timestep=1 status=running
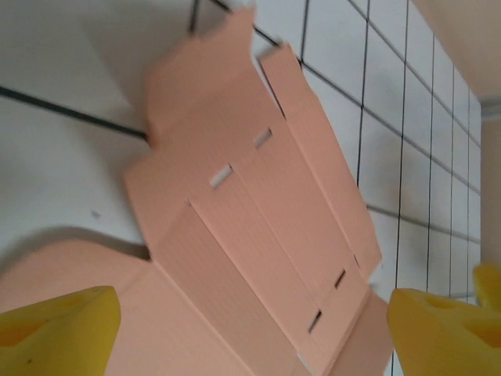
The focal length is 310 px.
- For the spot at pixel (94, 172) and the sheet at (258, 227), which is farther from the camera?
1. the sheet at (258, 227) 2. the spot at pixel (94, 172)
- 1
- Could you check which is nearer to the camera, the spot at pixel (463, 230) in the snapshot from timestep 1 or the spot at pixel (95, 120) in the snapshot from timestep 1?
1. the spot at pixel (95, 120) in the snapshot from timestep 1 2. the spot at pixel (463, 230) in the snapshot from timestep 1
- 1
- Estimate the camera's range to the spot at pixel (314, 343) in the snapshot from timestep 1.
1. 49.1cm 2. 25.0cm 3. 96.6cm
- 2
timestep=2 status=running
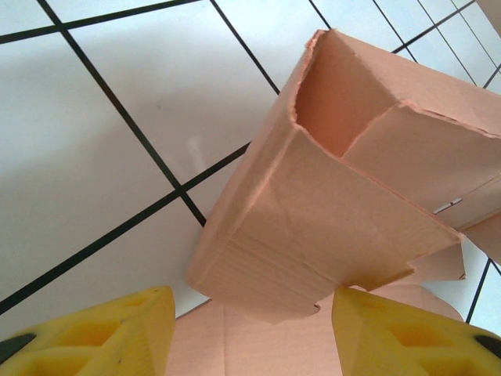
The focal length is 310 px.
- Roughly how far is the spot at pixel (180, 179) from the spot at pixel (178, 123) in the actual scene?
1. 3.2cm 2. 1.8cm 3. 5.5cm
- 1
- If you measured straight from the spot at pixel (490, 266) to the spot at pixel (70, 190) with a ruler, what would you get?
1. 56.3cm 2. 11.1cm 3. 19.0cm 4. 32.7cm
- 4
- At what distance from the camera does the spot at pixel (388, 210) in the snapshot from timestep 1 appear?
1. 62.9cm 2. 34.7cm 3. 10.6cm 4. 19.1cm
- 2
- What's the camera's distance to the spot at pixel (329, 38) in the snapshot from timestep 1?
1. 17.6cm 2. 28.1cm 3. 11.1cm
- 2
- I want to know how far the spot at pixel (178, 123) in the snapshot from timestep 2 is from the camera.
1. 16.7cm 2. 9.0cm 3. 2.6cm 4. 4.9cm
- 1
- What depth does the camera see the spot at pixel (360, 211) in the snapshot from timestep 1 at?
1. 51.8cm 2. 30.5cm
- 2
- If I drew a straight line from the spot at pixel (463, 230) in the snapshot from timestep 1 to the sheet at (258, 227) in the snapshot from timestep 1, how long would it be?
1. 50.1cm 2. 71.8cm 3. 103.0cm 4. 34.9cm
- 1
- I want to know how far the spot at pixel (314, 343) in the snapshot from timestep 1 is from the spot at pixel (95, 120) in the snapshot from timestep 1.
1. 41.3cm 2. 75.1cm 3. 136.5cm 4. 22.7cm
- 4
